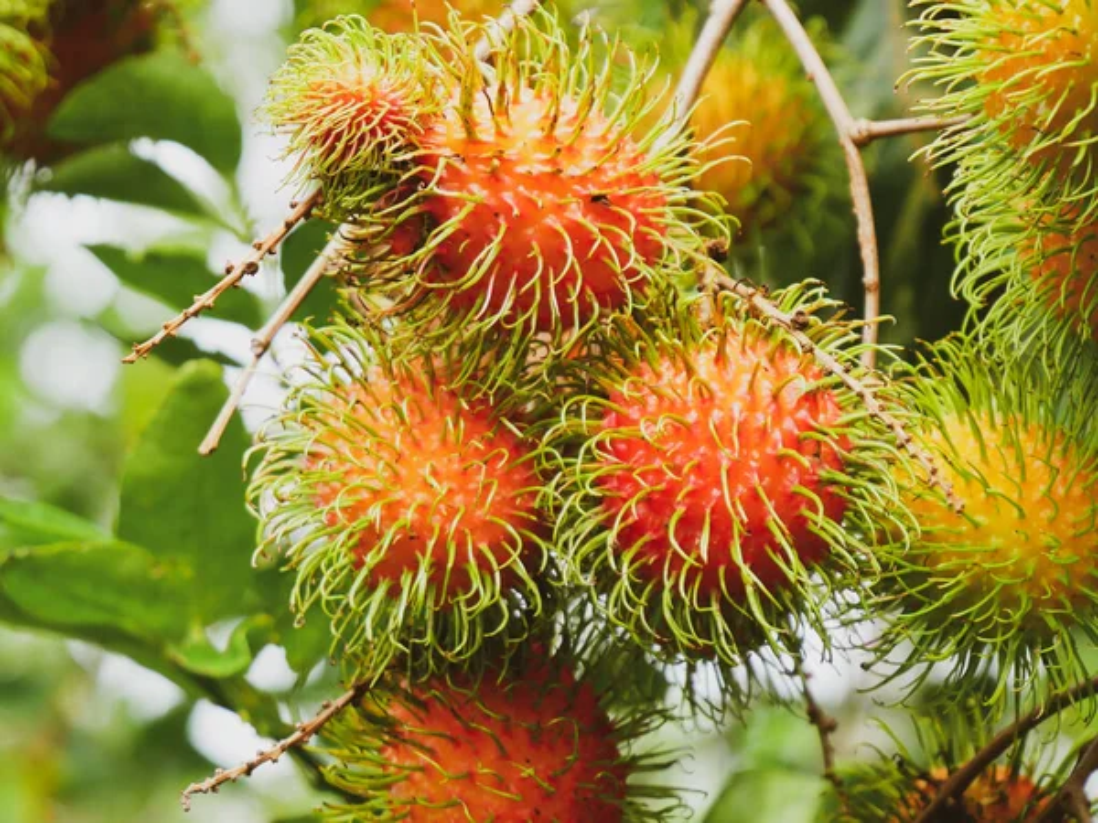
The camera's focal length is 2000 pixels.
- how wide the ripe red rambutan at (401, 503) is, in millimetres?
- I'd say 55 mm.
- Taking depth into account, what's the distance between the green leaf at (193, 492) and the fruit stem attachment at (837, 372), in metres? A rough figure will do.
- Best guess: 0.13 m.
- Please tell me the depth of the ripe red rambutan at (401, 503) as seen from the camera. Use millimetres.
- That's 319 mm.
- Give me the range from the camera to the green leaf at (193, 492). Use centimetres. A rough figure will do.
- Close to 37 cm.
